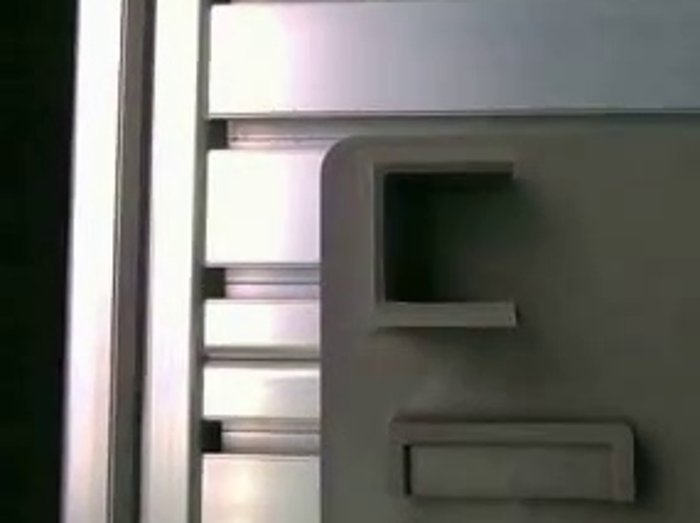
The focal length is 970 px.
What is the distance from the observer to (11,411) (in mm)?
1128

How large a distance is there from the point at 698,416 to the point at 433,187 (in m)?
0.085

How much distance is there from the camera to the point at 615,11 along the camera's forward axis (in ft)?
0.814

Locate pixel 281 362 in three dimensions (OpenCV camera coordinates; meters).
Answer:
(-0.018, 0.026, 0.257)

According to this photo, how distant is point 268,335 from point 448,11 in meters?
0.098

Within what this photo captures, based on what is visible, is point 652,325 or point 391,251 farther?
point 652,325

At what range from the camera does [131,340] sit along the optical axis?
0.265 meters

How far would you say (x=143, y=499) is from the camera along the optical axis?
26.0 cm

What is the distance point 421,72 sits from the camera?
0.833ft

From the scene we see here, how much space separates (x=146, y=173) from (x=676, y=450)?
154mm

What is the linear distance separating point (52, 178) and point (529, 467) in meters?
0.988

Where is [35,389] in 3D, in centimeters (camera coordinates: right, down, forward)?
(-35.5, 14.3, 112.5)

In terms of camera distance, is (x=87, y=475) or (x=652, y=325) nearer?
(x=652, y=325)

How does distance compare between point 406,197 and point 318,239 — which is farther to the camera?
point 318,239

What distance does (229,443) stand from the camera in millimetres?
260

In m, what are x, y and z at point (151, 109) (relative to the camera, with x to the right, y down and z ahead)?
(-0.054, -0.042, 0.264)

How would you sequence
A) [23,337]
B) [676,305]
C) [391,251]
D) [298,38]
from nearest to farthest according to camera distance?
[391,251] → [676,305] → [298,38] → [23,337]

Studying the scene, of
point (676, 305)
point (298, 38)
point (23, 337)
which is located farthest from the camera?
point (23, 337)

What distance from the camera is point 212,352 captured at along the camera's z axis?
26.0cm

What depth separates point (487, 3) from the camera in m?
0.252

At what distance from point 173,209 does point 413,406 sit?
82mm

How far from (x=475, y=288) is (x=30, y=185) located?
98.1 cm

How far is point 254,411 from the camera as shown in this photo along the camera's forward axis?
258 millimetres
